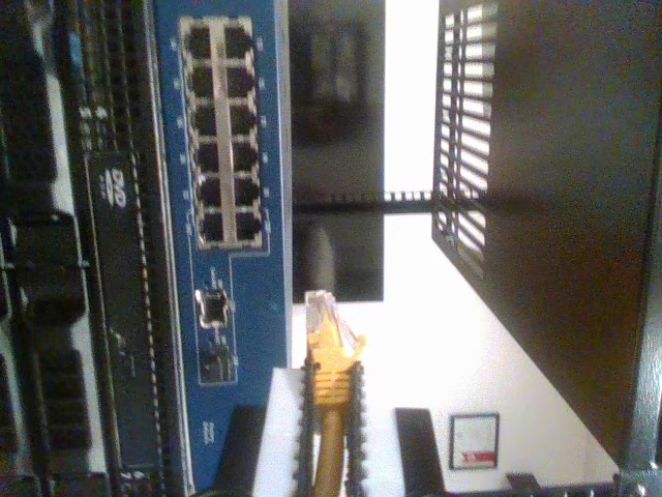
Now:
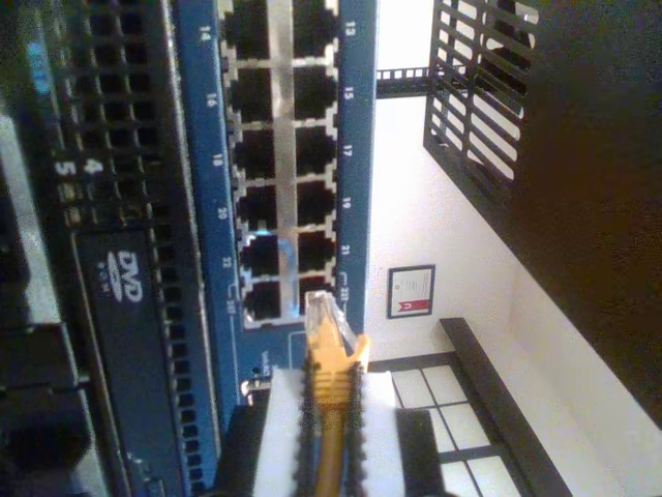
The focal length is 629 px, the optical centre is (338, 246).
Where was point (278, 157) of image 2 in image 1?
[219, 123]
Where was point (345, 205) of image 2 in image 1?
[264, 158]
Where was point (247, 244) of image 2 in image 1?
[200, 183]
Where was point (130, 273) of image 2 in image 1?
[119, 185]
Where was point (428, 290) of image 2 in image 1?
[493, 441]
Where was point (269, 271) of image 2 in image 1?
[214, 204]
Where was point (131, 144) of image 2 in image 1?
[124, 100]
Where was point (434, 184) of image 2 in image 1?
[495, 327]
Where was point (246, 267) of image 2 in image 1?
[199, 200]
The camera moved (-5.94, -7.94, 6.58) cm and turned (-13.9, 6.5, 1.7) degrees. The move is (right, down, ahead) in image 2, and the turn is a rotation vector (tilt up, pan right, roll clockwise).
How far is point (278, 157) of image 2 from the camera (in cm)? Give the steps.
In image 1: (219, 123)
Lens distortion: small
Without the rotation = (219, 123) rotated by (13.9, -6.5, -1.7) degrees = (123, -48)
Parallax in y = -48 − 157 = -205 px
Pixels from centre = -48 − 246 = -294 px
Depth = (focal length × move down − pixels from centre × move ahead) / parallax = (629 × (-7.94) − (-294) × 6.58) / (-205) = (-4994.26 − (-1934.52)) / (-205) = -3059.74 / (-205) = 14.9 cm
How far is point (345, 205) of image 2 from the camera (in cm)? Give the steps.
In image 1: (264, 158)
Lens distortion: small
Without the rotation = (264, 158) rotated by (13.9, -6.5, -1.7) degrees = (177, -7)
Parallax in y = -7 − 205 = -212 px
Pixels from centre = -7 − 246 = -253 px
Depth = (focal length × move down − pixels from centre × move ahead) / parallax = (629 × (-7.94) − (-253) × 6.58) / (-212) = (-4994.26 − (-1664.74)) / (-212) = -3329.52 / (-212) = 15.7 cm
